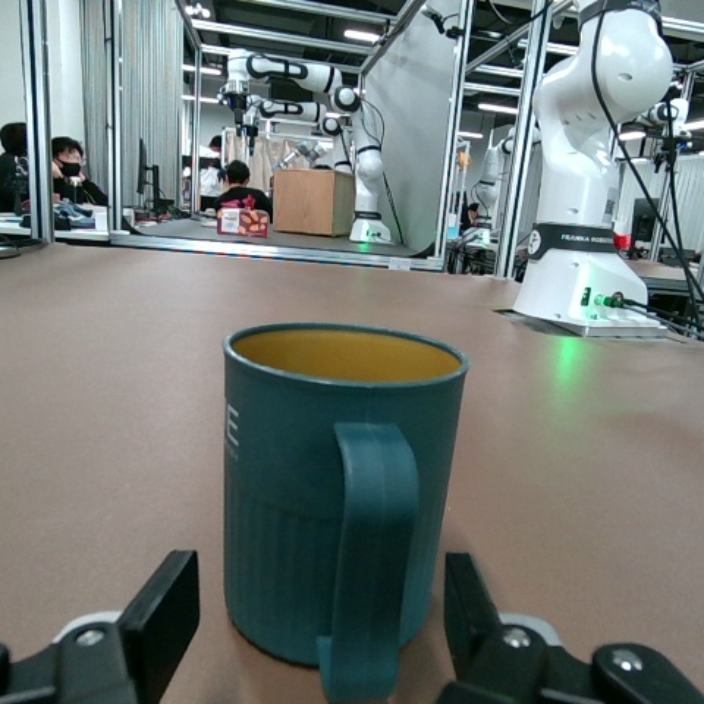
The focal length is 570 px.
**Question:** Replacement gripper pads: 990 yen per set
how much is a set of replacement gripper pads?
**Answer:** A set of replacement gripper pads costs 990 yen.

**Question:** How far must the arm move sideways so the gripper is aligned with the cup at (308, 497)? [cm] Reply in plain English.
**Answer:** That's 0.3 centimeters to the left.

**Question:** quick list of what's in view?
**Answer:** Mug, gripper fingers, robot arms, table, cardboard box, people, metal frames

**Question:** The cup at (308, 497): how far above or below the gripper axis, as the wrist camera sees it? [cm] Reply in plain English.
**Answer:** You need 2.5 centimeters up.

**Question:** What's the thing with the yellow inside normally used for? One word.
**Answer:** Drinking

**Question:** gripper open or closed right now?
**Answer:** It's open

